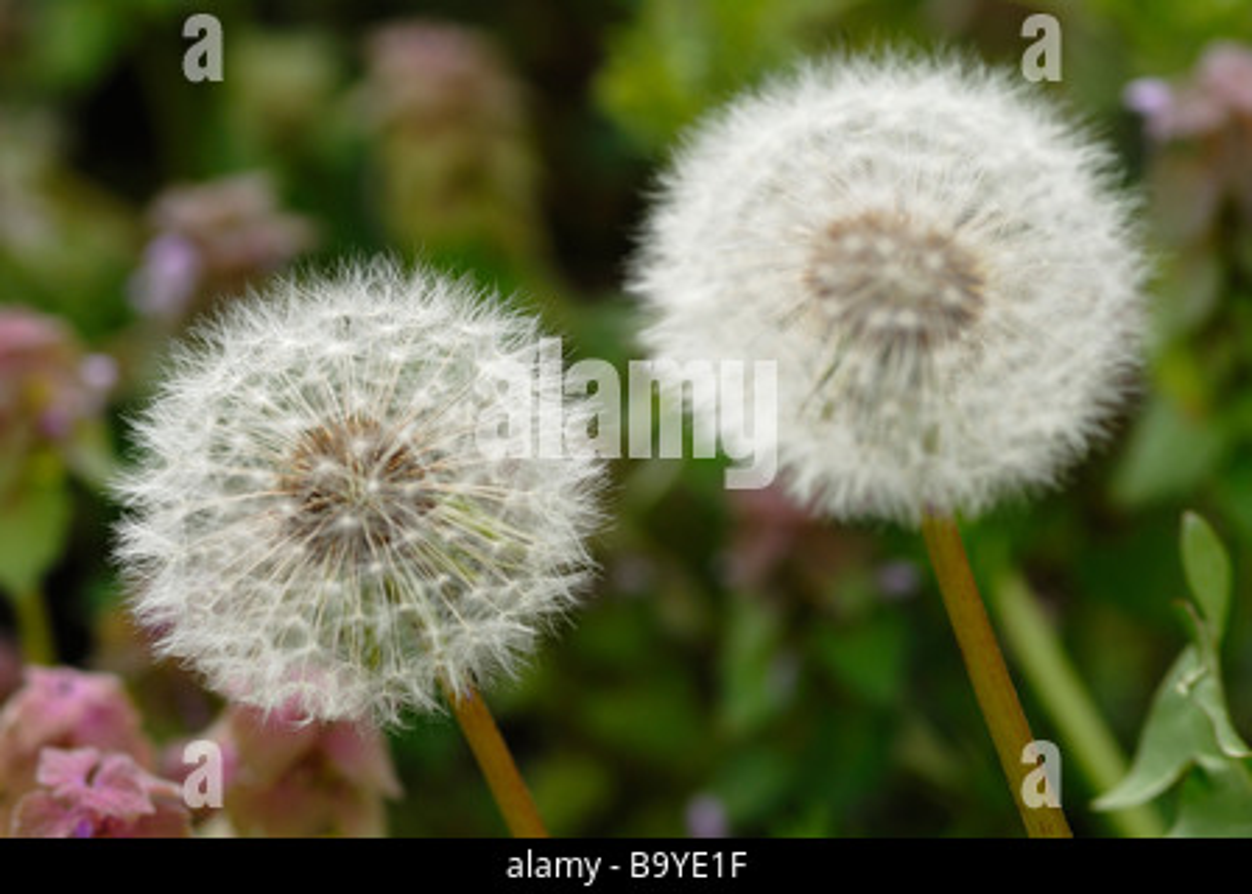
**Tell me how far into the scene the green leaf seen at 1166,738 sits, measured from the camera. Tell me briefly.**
About 0.224 m.

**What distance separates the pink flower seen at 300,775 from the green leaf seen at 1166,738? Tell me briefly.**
~0.079 m

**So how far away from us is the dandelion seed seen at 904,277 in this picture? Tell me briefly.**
Estimated at 0.221 m.

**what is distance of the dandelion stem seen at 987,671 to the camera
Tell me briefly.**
Looks like 0.213 m.

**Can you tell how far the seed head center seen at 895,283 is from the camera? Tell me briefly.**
About 0.221 m.

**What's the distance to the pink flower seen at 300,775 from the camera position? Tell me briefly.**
That's 0.233 m.

